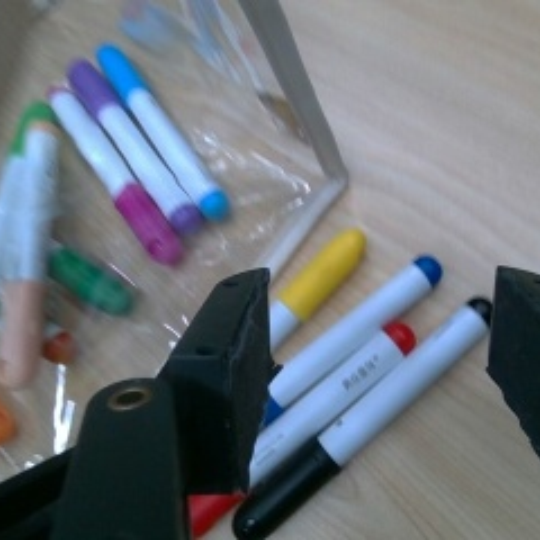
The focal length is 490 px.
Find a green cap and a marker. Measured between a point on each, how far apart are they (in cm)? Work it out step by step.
Green cap: pixel (95, 286), depth ≈ 23.1 cm
Marker: pixel (185, 163), depth ≈ 23.8 cm
Difference in the image plane ≈ 7.2 cm
Depth difference = 23.8 − 23.1 = 0.7 cm
Straight-line distance = √(difference in the image plane² + depth difference²) = √(7.2² + 0.7²) = 7.2 cm
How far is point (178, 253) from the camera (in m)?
0.231
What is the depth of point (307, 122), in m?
0.197
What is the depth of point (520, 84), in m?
0.247
